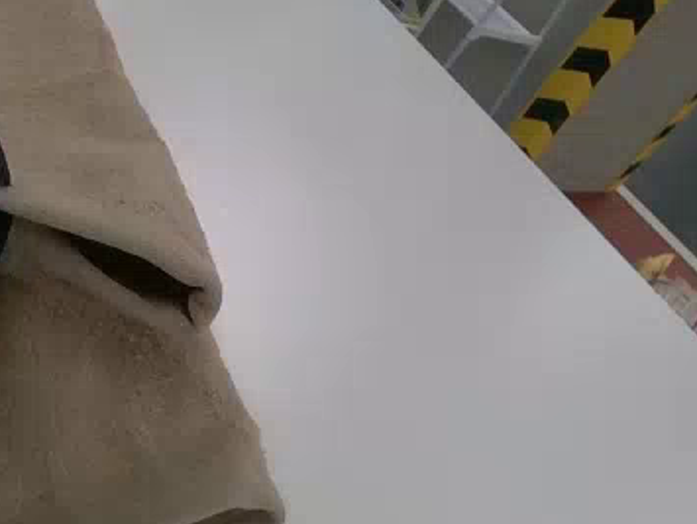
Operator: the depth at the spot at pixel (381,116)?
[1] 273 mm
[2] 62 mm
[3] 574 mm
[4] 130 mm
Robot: 3
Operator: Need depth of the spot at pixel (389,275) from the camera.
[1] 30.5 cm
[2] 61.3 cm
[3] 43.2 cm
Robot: 3
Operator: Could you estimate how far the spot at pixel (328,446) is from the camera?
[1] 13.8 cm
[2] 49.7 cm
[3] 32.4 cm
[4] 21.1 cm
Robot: 3
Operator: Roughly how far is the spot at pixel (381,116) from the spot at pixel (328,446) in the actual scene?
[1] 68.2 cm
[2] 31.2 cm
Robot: 2
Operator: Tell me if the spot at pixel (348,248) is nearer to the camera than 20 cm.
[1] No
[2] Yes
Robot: 1
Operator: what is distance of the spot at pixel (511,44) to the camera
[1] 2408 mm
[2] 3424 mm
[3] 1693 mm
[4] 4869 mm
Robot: 1
